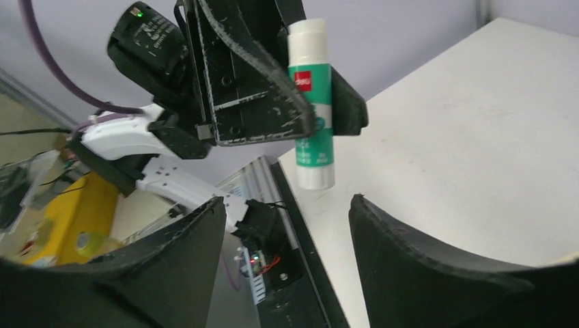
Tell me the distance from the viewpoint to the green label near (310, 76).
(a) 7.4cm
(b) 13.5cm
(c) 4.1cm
(b)

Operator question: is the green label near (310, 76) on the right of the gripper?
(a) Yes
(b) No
(a)

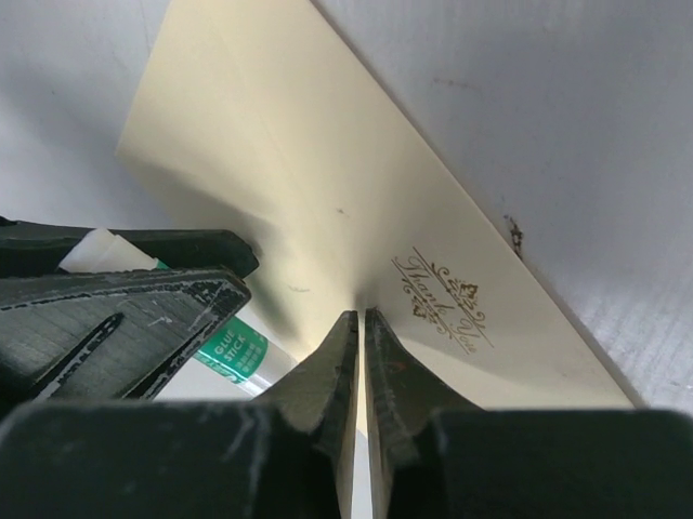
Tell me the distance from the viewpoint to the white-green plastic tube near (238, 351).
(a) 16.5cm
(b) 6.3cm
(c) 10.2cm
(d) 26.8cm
(a)

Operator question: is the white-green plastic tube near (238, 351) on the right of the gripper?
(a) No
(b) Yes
(a)

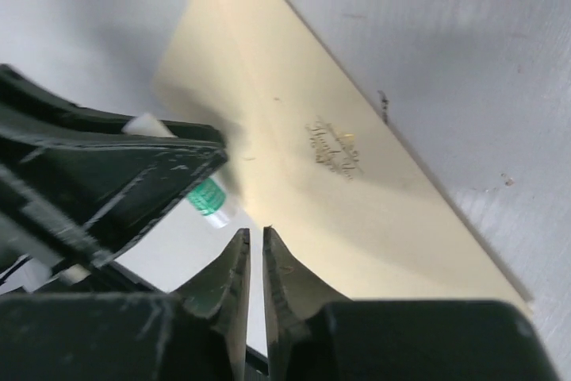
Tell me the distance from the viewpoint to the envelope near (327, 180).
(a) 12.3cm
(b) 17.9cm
(b)

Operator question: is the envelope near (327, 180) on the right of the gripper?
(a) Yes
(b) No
(a)

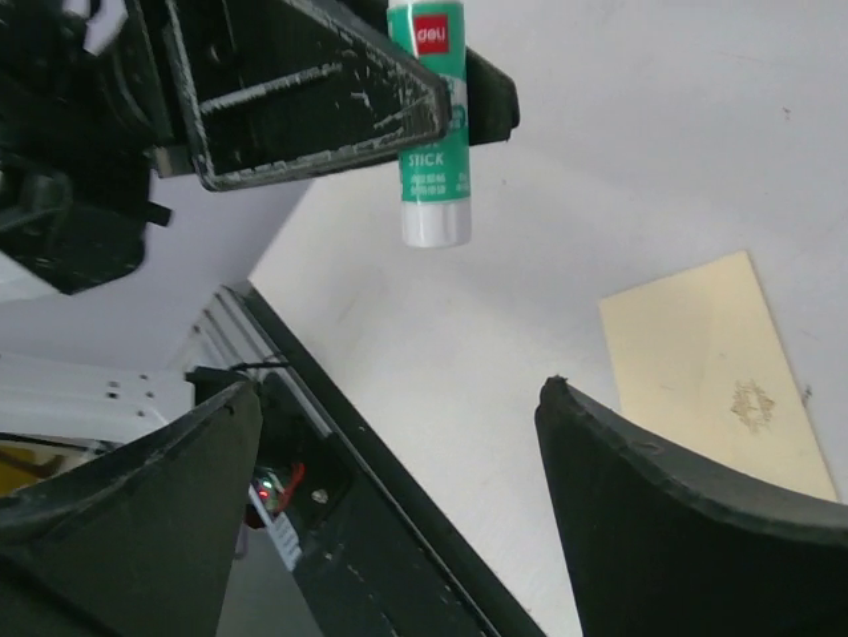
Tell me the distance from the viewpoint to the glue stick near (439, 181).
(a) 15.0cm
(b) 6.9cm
(a)

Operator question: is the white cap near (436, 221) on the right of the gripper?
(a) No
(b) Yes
(b)

